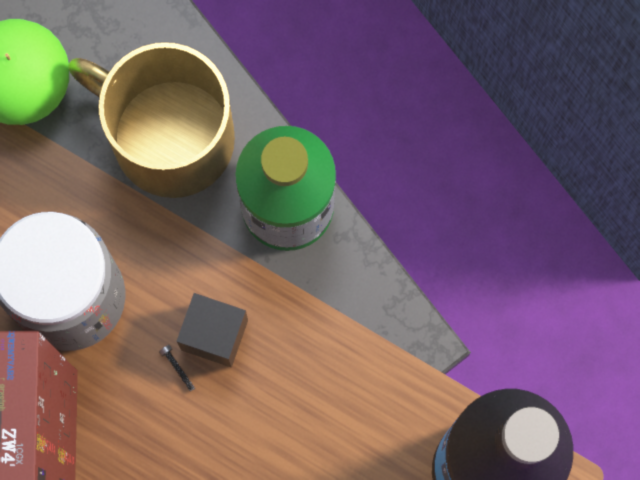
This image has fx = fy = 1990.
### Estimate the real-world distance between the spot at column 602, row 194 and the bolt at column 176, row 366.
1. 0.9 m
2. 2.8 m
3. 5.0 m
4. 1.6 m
1.

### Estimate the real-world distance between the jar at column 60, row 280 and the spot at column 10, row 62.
0.2 m

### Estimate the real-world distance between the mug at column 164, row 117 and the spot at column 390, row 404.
0.3 m

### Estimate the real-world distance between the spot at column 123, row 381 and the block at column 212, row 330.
0.1 m

